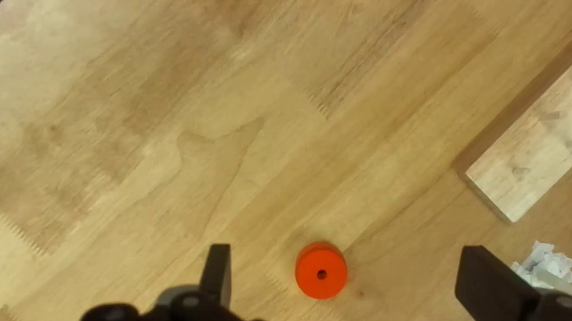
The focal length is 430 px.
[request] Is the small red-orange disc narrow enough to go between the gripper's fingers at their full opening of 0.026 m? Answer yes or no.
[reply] No.
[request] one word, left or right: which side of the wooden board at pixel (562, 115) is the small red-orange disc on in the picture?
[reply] Left.
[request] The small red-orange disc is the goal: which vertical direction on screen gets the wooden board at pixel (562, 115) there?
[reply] Down.
